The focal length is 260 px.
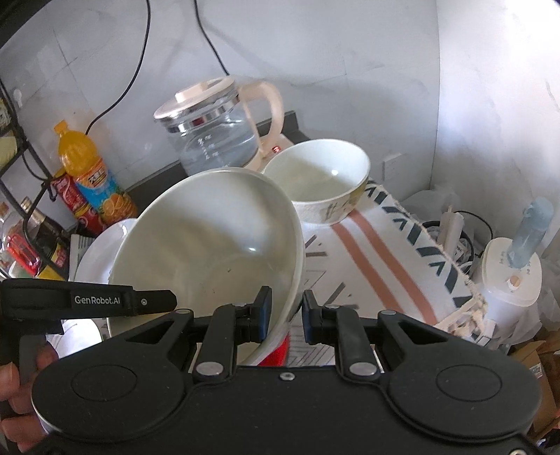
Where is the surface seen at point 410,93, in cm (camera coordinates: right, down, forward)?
(38.2, -42.6, 66.3)

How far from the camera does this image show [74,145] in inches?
13.79

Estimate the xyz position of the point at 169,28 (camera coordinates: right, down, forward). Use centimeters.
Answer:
(-22.7, -39.2, 35.0)

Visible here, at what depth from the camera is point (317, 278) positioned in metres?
0.316

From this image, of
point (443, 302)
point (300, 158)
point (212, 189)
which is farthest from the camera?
point (300, 158)

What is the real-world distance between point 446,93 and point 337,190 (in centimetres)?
66.0

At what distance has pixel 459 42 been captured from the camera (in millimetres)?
487

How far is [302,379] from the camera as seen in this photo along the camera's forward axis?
2.10 inches

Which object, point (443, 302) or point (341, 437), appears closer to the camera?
point (341, 437)

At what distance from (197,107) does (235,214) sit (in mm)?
247

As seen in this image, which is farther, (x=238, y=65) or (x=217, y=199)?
(x=238, y=65)

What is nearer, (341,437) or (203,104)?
(341,437)

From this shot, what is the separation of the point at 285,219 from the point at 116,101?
47.8 centimetres

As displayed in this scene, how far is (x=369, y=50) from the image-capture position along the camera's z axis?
1.744 feet

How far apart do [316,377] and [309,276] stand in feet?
0.876

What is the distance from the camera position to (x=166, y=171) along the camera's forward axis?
536mm

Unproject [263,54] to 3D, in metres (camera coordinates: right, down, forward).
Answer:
(-0.051, -0.378, 0.462)

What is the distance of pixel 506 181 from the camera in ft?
1.967

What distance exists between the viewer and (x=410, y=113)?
71.4cm

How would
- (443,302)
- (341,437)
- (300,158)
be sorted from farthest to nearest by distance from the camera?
(300,158)
(443,302)
(341,437)

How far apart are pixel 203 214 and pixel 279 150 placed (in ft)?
1.127

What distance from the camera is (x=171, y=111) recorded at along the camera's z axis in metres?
0.332

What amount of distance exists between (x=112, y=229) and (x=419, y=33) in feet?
3.117
